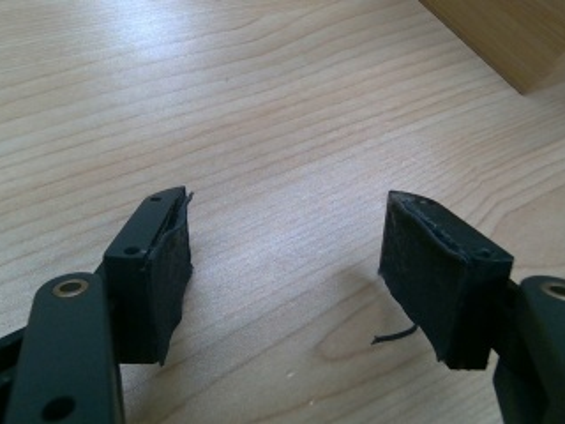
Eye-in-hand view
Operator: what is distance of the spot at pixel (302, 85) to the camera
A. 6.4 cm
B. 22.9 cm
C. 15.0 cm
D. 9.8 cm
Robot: C
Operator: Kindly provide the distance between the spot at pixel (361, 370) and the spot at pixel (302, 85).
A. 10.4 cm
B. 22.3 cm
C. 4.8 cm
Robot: A
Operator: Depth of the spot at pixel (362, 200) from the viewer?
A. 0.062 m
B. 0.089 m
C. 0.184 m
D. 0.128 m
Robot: D
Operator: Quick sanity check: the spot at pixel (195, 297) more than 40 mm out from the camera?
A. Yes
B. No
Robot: A
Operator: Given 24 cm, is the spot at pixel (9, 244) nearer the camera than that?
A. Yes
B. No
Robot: A
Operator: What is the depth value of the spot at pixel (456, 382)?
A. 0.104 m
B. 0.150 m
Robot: A
